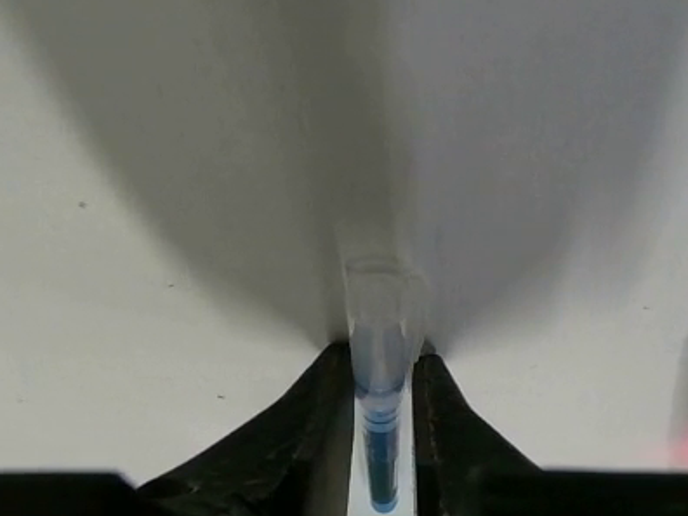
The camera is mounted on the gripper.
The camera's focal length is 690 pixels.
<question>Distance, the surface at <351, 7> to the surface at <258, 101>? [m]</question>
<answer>It's about 0.019 m.</answer>
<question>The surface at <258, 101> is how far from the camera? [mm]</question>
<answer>Depth: 87 mm.</answer>
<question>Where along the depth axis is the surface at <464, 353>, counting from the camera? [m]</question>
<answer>The surface at <464, 353> sits about 0.146 m away.</answer>
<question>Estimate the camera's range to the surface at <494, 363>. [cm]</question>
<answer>Roughly 14.9 cm from the viewpoint.</answer>
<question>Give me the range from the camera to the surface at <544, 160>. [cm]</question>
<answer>Depth: 9.2 cm.</answer>
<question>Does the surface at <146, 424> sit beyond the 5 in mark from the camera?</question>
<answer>yep</answer>
